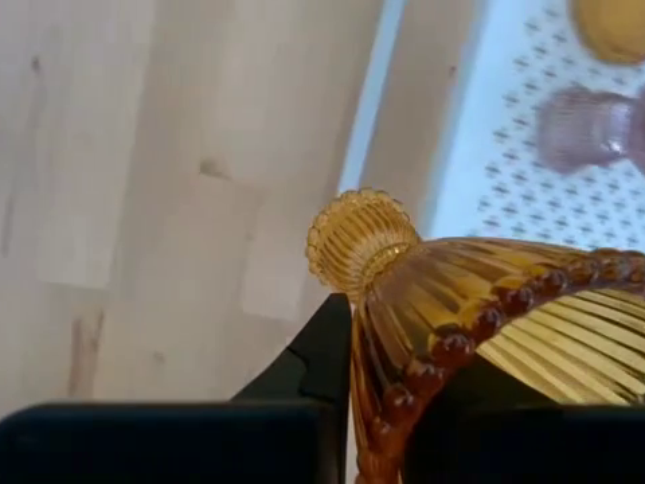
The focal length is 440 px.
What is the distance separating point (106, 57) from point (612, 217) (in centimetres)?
31.4

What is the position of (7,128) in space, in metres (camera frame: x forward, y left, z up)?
(0.274, 0.199, 0.072)

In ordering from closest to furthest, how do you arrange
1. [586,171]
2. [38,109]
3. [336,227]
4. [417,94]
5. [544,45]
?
[336,227], [544,45], [586,171], [38,109], [417,94]

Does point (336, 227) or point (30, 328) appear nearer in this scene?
point (336, 227)

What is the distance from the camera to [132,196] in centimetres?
30.0

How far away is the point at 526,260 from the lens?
75mm

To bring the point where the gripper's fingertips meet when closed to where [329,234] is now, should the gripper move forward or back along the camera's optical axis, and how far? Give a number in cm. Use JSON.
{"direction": "forward", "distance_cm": 3.4}

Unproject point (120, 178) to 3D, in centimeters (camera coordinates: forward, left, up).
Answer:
(29.6, 13.7, 4.3)

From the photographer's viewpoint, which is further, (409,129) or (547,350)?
(409,129)

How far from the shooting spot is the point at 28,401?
0.308m

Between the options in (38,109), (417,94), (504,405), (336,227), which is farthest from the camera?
(417,94)

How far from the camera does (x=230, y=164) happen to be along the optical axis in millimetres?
313

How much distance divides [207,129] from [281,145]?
2.09 inches

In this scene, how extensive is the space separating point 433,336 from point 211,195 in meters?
0.268

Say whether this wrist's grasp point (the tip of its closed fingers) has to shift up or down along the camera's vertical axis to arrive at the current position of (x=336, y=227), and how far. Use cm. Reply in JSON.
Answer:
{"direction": "up", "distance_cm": 2.2}

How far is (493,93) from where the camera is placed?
18.8 centimetres

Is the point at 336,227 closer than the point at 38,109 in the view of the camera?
Yes

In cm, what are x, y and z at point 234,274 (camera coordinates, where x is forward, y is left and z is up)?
(32.8, 6.6, -2.5)

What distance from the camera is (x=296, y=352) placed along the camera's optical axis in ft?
0.238

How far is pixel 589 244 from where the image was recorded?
221mm

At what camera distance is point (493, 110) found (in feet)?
0.620

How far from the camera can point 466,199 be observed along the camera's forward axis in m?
0.194

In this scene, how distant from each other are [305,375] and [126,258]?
278 mm

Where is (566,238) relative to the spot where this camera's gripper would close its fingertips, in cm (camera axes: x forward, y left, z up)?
(10.6, -11.0, 1.9)

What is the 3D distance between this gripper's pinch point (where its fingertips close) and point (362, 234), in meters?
0.032

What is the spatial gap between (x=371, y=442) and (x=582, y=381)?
2.45 inches

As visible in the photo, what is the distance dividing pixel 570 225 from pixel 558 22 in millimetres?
94
